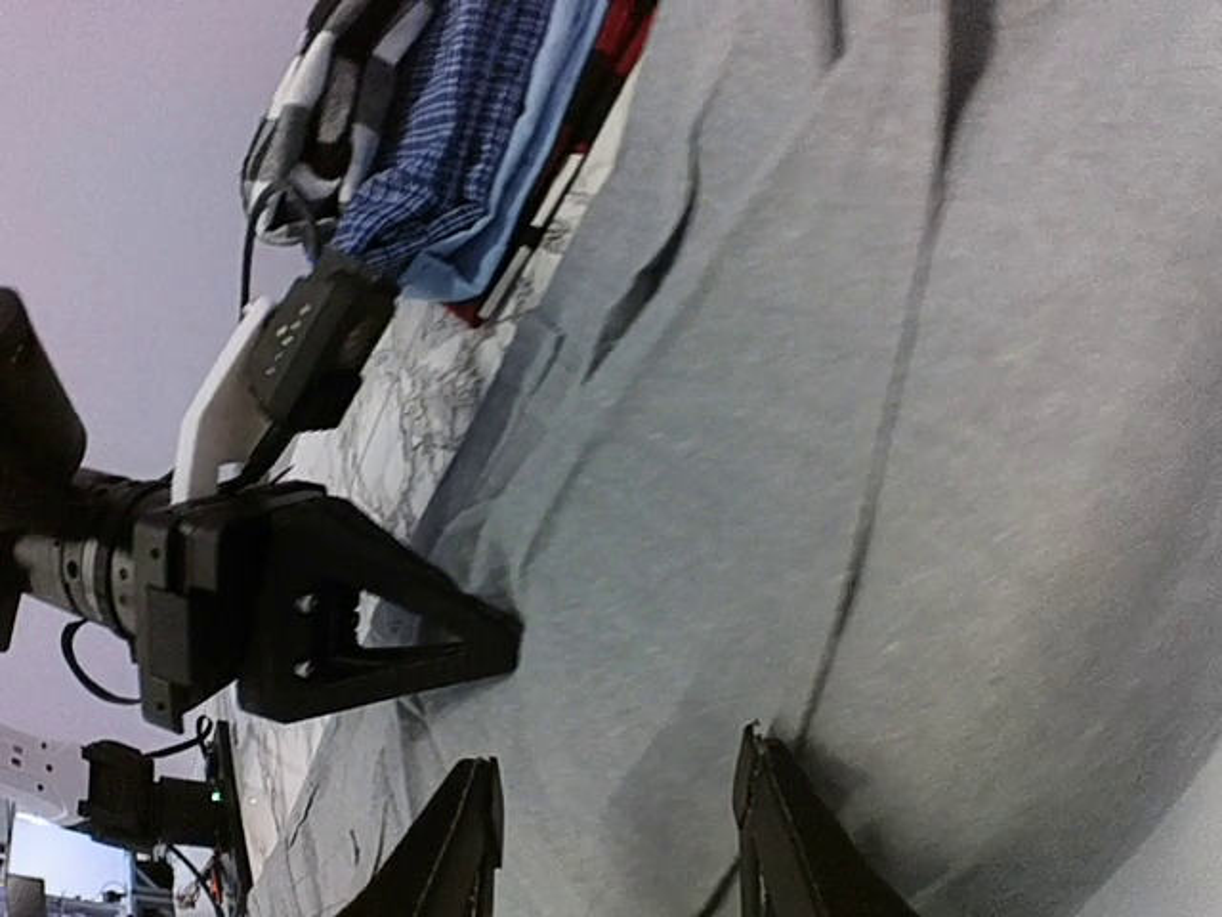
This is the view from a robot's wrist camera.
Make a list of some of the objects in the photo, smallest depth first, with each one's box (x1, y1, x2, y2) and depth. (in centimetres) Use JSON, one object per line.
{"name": "blue plaid shirt", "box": [332, 0, 554, 275], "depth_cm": 23.1}
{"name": "red plaid shirt", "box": [449, 0, 659, 327], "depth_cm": 25.1}
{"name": "light blue folded shirt", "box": [399, 0, 609, 302], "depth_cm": 26.2}

